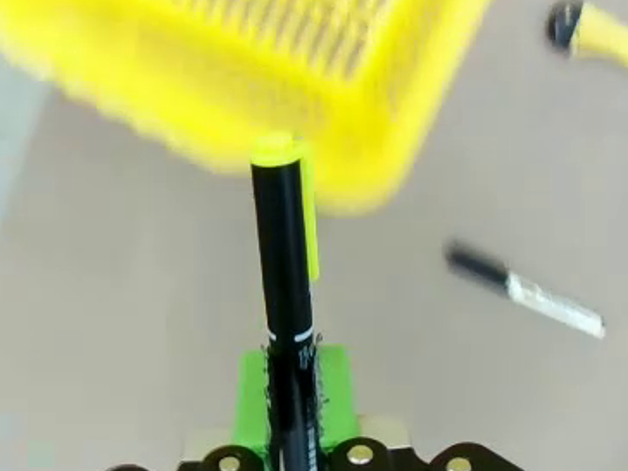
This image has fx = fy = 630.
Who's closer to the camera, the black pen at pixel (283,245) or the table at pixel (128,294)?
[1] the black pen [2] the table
1
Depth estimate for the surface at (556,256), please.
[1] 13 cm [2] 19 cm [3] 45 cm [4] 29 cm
3
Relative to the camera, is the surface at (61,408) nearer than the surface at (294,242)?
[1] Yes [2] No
2
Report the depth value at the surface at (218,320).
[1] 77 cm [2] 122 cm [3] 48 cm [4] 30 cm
3
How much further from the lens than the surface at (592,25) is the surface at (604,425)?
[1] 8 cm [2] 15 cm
1
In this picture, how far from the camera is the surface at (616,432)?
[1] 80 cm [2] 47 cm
2
